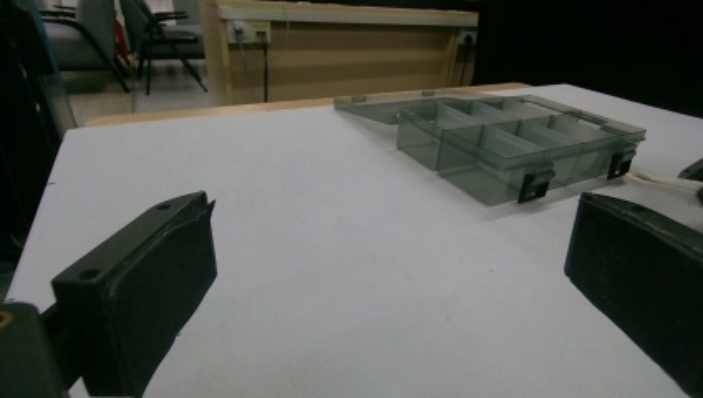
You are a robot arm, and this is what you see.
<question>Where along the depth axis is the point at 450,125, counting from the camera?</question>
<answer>35.6cm</answer>
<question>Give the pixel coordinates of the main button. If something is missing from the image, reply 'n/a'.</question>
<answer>n/a</answer>
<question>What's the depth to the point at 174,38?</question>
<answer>263.3cm</answer>
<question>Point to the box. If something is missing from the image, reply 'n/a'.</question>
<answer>513,145</answer>
